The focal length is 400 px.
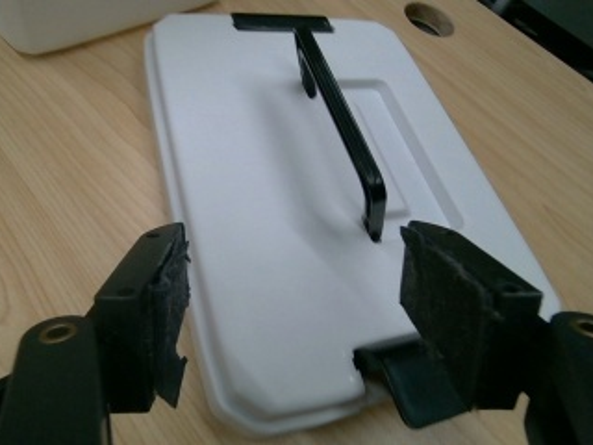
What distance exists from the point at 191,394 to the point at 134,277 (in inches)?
4.43

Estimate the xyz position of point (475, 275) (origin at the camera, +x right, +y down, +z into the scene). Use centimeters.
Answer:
(3.3, 1.0, 7.8)

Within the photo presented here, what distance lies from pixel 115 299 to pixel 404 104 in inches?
9.20

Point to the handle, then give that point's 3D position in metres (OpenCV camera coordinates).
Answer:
(341, 119), at (0.020, -0.047, 0.186)

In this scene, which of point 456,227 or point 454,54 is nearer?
point 456,227

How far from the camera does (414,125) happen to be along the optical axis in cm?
25.2

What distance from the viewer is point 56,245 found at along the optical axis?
0.578 feet

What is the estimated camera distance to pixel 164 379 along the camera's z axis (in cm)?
7.5

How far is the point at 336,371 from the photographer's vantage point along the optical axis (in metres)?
0.159

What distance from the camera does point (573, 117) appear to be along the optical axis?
362 millimetres

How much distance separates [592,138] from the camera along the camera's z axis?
35.5 cm

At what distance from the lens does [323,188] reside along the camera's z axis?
0.205m

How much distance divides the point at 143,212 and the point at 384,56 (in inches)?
7.51

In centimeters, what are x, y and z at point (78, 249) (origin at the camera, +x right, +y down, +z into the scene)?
(-10.1, 1.3, 17.9)

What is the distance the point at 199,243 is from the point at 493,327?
0.124 metres

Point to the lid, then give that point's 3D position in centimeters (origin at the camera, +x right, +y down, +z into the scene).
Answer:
[277, 214], at (-1.0, -0.4, 18.9)

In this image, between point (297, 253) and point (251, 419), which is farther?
point (297, 253)

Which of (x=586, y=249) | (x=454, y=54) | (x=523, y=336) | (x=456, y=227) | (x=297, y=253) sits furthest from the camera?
(x=454, y=54)

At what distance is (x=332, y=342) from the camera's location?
0.165 m
